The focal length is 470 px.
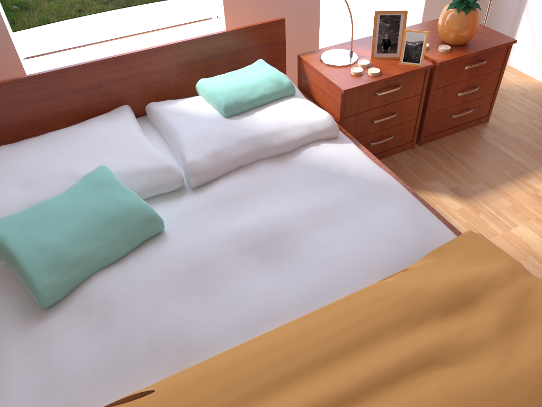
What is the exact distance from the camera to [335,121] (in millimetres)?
1951

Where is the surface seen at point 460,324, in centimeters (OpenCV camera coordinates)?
(45, 29, 113)

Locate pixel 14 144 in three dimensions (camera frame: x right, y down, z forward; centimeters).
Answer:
(-95, -22, 173)

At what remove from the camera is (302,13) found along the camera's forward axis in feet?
7.68

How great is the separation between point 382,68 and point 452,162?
22.1 inches

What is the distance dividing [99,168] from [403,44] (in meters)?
1.28

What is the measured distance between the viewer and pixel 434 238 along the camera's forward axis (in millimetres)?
1382

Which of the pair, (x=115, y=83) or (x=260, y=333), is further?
(x=115, y=83)

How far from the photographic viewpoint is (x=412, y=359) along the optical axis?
3.48 ft

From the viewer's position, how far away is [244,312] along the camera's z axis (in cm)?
120

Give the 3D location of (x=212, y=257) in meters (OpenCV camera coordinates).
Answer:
(-0.17, 0.15, 1.34)

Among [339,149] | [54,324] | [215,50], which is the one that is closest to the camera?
[54,324]

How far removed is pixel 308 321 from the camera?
1.15 metres

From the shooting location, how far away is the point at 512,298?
3.82ft

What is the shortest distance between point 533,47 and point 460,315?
2.13 m

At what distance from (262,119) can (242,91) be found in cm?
14

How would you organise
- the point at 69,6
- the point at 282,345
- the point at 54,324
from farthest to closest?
1. the point at 69,6
2. the point at 54,324
3. the point at 282,345

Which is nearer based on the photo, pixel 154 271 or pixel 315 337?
pixel 315 337

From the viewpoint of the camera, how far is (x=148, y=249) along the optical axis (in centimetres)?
139

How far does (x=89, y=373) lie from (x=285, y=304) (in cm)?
50

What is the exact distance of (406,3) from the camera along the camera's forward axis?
2.78 metres

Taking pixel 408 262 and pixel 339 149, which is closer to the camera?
pixel 408 262

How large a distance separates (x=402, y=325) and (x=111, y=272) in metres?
0.79
